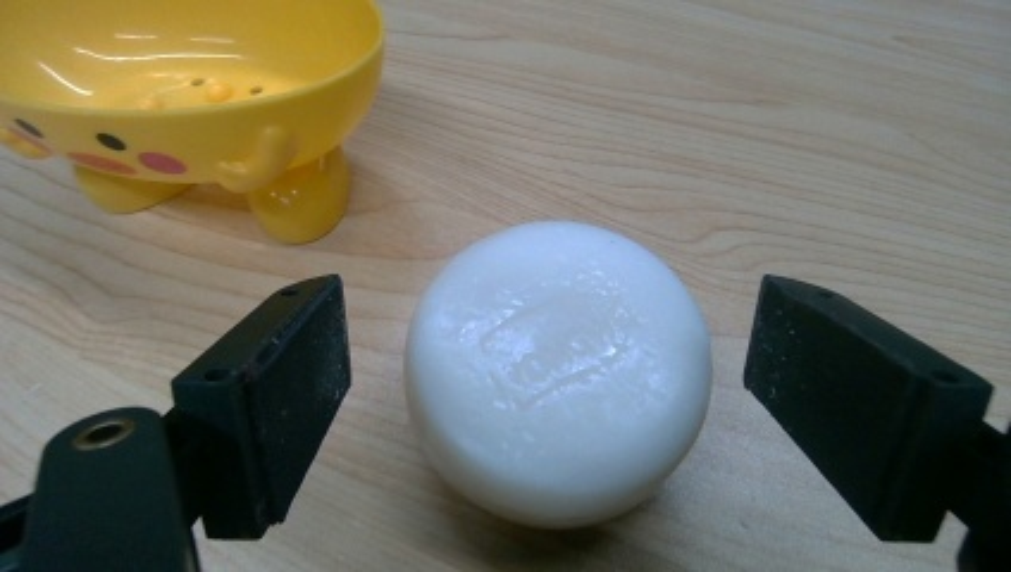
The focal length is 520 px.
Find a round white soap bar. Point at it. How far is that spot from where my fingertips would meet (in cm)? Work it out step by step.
Where the fingertips would meet: pixel (545, 316), depth ≈ 11.2 cm
Round white soap bar: pixel (559, 370), depth ≈ 10.0 cm
Ahead = object depth − fingertip depth = 10.0 − 11.2 = -1.2 cm
Right of the fingertips ≈ 0.2 cm
Down from the fingertips ≈ 1.0 cm
Straight-line distance = √(ahead² + right² + down²) = √((-1.2)² + 0.2² + 1.0²) = 1.6 cm
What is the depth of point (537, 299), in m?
0.108
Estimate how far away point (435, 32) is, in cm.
22.2
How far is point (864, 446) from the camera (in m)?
0.070
